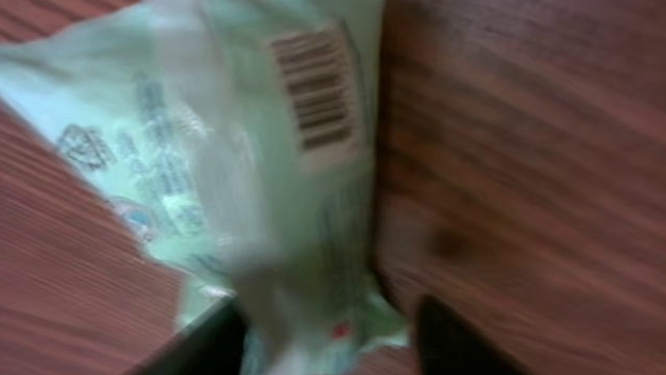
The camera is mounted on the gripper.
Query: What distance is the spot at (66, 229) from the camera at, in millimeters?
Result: about 134 mm
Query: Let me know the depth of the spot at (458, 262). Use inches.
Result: about 4.4 in
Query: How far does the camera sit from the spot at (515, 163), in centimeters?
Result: about 9.7 cm
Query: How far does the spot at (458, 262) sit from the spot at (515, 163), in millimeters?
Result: about 36 mm
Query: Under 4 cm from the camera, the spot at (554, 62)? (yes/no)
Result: no
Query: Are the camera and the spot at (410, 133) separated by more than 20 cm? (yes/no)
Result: no
